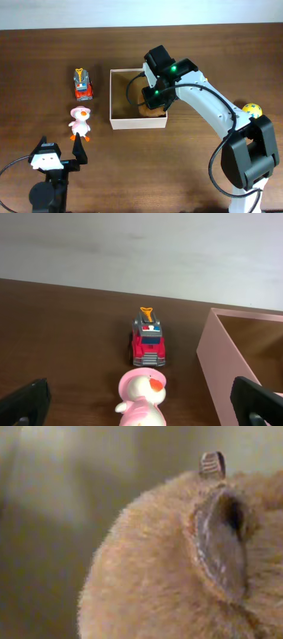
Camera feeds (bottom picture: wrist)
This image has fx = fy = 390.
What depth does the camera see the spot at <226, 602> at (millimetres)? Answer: The depth is 76 millimetres.
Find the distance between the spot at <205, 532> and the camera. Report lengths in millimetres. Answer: Maybe 77 millimetres.
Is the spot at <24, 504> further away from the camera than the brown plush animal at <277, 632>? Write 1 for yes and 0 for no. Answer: 1
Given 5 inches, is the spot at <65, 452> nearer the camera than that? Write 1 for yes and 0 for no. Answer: 0
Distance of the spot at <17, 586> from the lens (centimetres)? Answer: Close to 22.1 centimetres.
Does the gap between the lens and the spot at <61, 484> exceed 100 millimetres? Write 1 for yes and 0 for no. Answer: 1
